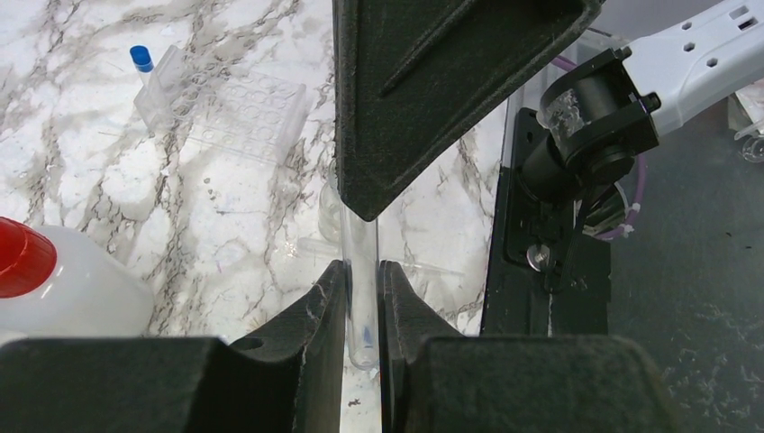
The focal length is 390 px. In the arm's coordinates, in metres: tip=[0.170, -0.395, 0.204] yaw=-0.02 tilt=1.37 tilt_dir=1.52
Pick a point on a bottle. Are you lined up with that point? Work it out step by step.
Bottle: pixel (72, 295)
Spot straight below the gripper: (366, 270)
Error right in the picture ≈ -0.148 m
Error up in the picture ≈ 0.009 m, after correcting for the viewing angle (in raw pixels, the point is below the landing spot)
Picture right, in the arm's axes = (cos(yaw), sin(yaw)) = (cos(-0.02), sin(-0.02)) = (1.000, -0.020)
Picture up, in the arm's axes = (-sin(yaw), cos(yaw)) = (0.020, 1.000)
Move = error right × picture right + error up × picture up = -0.148 × (1.000, -0.020) + 0.009 × (0.020, 1.000) = (-0.148, 0.012) m
Goal = tip + move = (0.170, -0.395) + (-0.148, 0.012) = (0.022, -0.383) m
Length of the move = √((-0.148)² + 0.012²) = 0.148 m
Lined up (within 0.02 m)? 0.148 ≥ 0.02, so no
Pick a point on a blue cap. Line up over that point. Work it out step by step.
Blue cap: pixel (139, 51)
Spot straight below the gripper: (366, 270)
Error right in the picture ≈ -0.167 m
Error up in the picture ≈ 0.199 m
Picture right, in the arm's axes = (cos(yaw), sin(yaw)) = (cos(-0.02), sin(-0.02)) = (1.000, -0.020)
Picture up, in the arm's axes = (-sin(yaw), cos(yaw)) = (0.020, 1.000)
Move = error right × picture right + error up × picture up = -0.167 × (1.000, -0.020) + 0.199 × (0.020, 1.000) = (-0.163, 0.202) m
Goal = tip + move = (0.170, -0.395) + (-0.163, 0.202) = (0.007, -0.193) m
Length of the move = √((-0.163)² + 0.202²) = 0.260 m
Already lined up (within 0.02 m)? 0.260 ≥ 0.02, so no
